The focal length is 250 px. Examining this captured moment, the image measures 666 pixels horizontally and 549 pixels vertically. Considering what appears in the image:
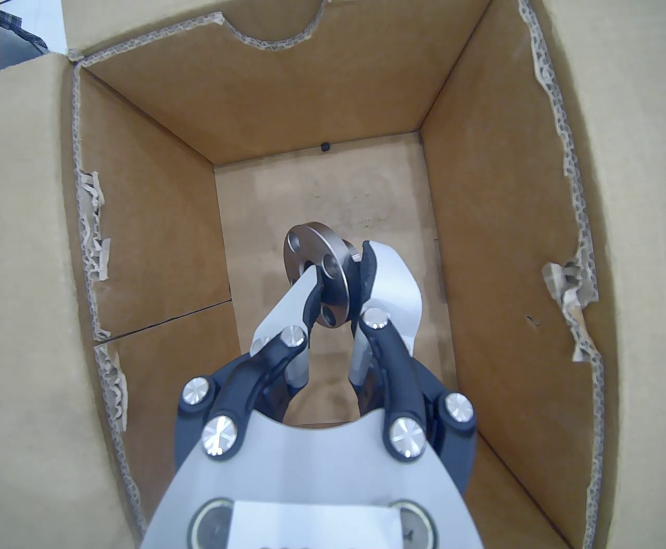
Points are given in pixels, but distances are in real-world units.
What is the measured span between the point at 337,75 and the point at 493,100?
0.097 meters

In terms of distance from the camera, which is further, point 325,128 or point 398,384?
point 325,128

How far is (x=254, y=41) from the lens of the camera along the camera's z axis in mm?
127

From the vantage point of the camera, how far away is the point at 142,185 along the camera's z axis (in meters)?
0.157

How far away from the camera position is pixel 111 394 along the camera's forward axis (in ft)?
0.384

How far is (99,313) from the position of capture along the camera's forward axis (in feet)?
0.384

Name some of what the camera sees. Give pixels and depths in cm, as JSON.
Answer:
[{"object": "metal flange", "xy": [312, 231], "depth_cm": 13.0}]

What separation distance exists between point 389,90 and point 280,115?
0.087 metres

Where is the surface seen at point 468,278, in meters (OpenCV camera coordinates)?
(0.115, 0.009, 0.197)

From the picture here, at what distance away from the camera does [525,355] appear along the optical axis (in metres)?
0.141

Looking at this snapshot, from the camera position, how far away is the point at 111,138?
13.5 centimetres

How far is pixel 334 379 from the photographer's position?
0.256 metres

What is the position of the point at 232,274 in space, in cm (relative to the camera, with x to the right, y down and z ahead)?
(-9.9, 0.7, 26.3)

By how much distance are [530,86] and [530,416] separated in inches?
7.06

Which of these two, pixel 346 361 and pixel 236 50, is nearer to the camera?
pixel 236 50

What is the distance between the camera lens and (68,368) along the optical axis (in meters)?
0.108

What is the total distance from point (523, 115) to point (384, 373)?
0.454 ft
